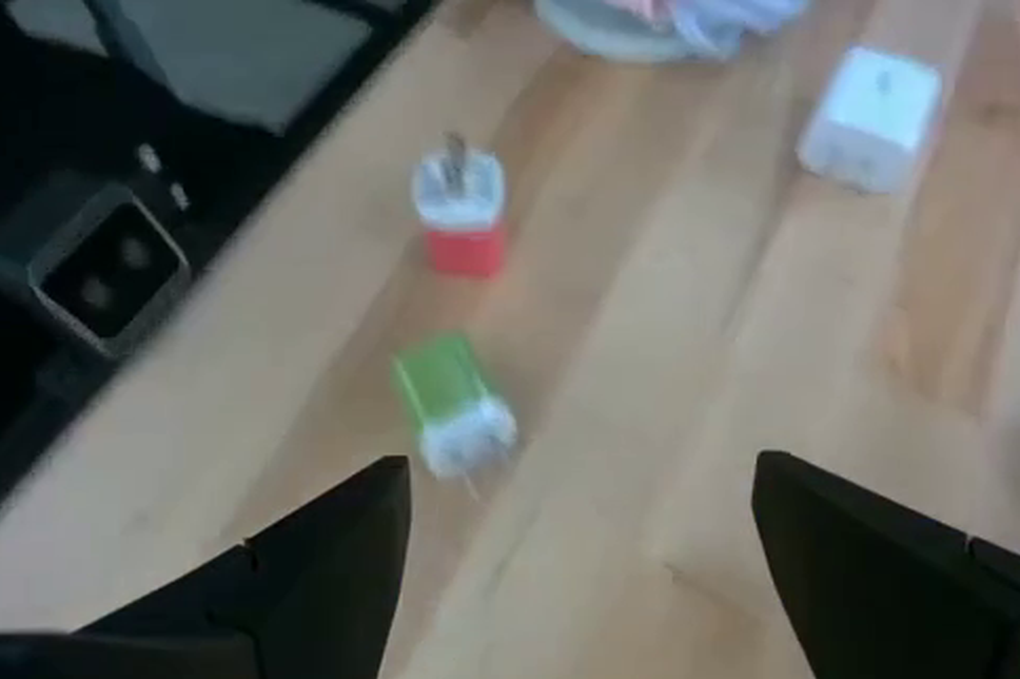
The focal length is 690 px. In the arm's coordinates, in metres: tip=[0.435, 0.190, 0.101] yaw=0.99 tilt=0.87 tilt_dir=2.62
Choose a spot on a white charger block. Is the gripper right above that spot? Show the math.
White charger block: pixel (867, 129)
Where the gripper would land: (595, 614)
Offset right in the picture ~ 0.107 m
Offset up in the picture ~ 0.166 m
Picture right, in the arm's axes = (cos(yaw), sin(yaw)) = (cos(0.99), sin(0.99)) = (0.549, 0.836)
Picture up, in the arm's axes = (-sin(yaw), cos(yaw)) = (-0.836, 0.549)
Move = offset right * picture right + offset up * picture up = 0.107 * (0.549, 0.836) + 0.166 * (-0.836, 0.549) = (-0.080, 0.181) m
Target = tip + move = (0.435, 0.190) + (-0.080, 0.181) = (0.355, 0.371) m
Length of the move = sqrt((-0.080)**2 + 0.181**2) = 0.198 m
Lined up (within 0.02 m)? 0.198 >= 0.02, so no
